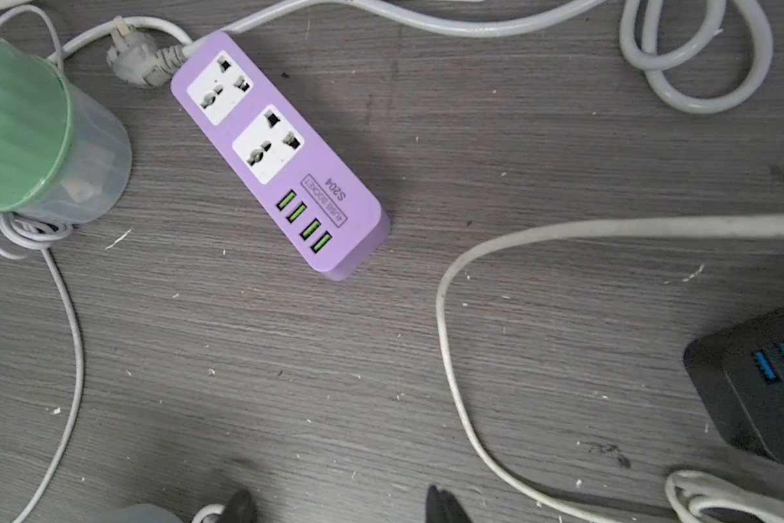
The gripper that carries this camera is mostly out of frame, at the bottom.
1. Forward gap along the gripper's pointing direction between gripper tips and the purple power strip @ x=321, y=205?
0.16 metres
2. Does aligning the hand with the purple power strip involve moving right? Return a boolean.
False
